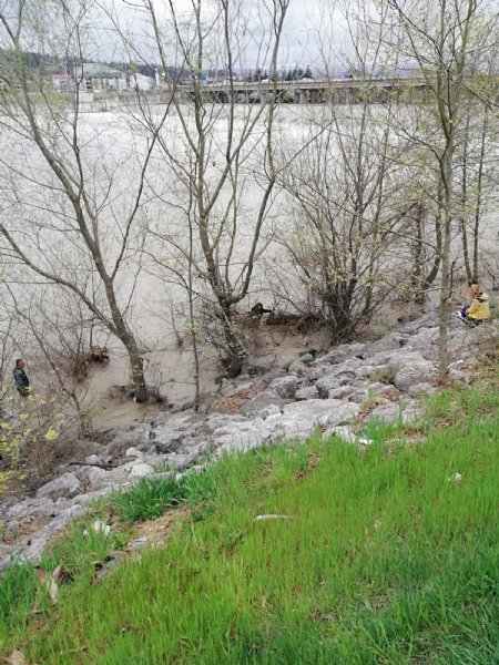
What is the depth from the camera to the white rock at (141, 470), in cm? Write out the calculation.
Edge pixels: (129, 473), (153, 469)
Real size across the view ≈ 27.9 cm
Size in the image = √((153 − 129)² + (473 − 469)²) = 24 px
Focal length ≈ 570 px
Distance = focal length × real size / size in the image = 570 × 27.9 / 24 = 662.6 cm
